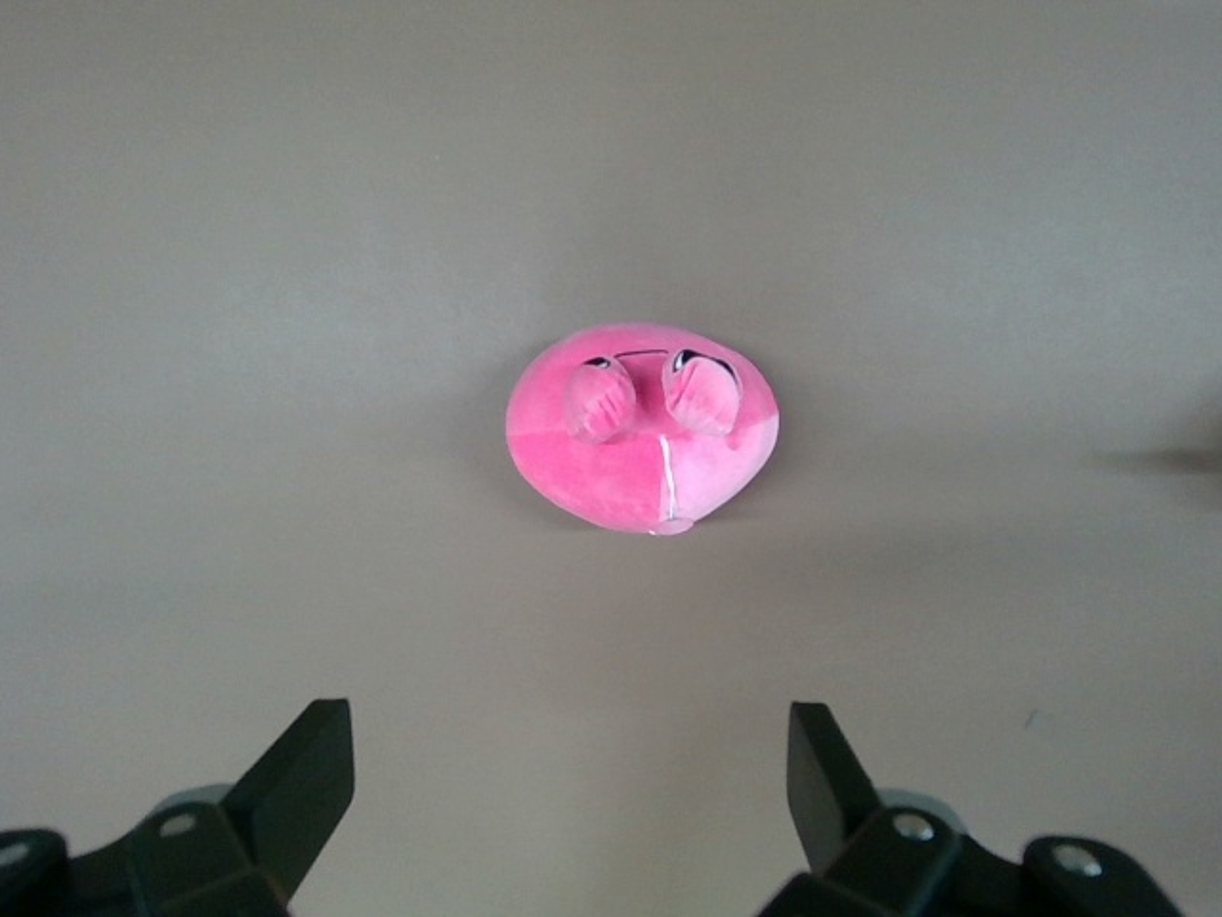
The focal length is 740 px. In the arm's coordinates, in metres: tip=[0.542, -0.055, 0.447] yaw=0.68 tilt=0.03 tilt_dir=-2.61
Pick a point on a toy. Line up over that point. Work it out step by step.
Toy: pixel (638, 425)
Where the gripper would land: (618, 517)
Gap right in the image ≈ 0.015 m
Gap up in the image ≈ 0.063 m
Image right, in the arm's axes = (cos(yaw), sin(yaw)) = (cos(0.68), sin(0.68)) = (0.778, 0.629)
Image up, in the arm's axes = (-sin(yaw), cos(yaw)) = (-0.629, 0.778)
Move = gap right × image right + gap up × image up = 0.015 × (0.778, 0.629) + 0.063 × (-0.629, 0.778) = (-0.028, 0.058) m
New position = tip + move = (0.542, -0.055) + (-0.028, 0.058) = (0.514, 0.003) m
Length of the move = √((-0.028)² + 0.058²) = 0.064 m
Lined up before moving (within 0.02 m)? 0.064 ≥ 0.02, so no
